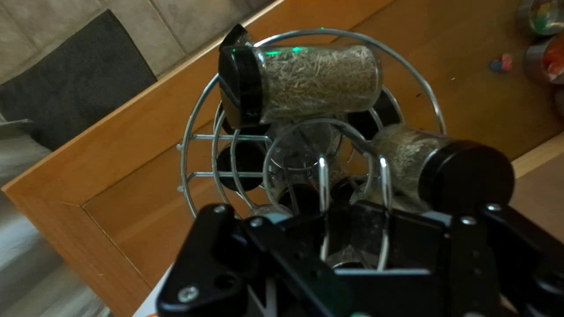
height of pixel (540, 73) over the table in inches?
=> 0.6
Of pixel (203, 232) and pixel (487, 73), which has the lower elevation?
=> pixel (487, 73)
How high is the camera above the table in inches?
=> 18.7
